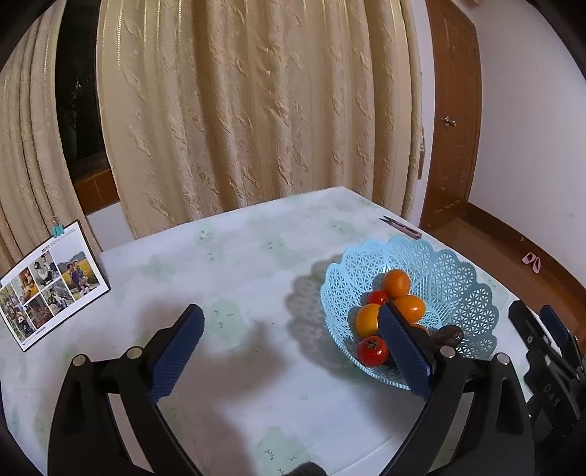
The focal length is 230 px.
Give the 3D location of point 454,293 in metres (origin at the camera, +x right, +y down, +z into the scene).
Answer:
(0.217, 0.068, 0.235)

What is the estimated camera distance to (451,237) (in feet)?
5.373

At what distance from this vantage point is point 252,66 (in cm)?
51.2

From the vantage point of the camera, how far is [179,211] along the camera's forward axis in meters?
0.610

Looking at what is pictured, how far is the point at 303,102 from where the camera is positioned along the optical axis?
2.197ft

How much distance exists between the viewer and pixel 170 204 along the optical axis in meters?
0.607

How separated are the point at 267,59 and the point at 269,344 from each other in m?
0.672

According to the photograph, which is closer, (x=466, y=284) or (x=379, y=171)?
(x=466, y=284)

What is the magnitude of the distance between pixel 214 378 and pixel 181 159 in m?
0.505

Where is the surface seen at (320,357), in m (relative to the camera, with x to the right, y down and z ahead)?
(0.032, 0.124, 0.217)

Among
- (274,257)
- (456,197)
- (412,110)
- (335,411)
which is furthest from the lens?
(456,197)

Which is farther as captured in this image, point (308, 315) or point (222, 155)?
point (222, 155)

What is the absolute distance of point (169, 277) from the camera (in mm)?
336

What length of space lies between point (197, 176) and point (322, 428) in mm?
699

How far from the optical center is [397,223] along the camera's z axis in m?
0.426

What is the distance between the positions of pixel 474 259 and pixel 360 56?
1.684m

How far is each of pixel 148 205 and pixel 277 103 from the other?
1.598ft

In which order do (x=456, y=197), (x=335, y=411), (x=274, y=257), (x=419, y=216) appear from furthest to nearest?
(x=456, y=197)
(x=419, y=216)
(x=274, y=257)
(x=335, y=411)

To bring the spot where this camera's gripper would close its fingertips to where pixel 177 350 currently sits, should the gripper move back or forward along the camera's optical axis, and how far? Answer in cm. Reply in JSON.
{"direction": "back", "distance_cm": 5.3}

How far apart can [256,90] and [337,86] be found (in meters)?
0.269

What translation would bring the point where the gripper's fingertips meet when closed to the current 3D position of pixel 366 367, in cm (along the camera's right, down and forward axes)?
(6.4, 7.0, 3.0)

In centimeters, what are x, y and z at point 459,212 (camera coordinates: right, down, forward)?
(171.3, -30.3, 181.0)

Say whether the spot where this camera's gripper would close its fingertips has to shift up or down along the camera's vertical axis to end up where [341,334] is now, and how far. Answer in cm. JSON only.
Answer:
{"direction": "down", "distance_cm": 5.8}

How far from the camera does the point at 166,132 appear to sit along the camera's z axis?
1.520 feet

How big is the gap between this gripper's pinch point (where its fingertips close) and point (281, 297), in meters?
0.169

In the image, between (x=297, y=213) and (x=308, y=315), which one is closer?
(x=308, y=315)

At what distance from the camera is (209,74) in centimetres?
44.6
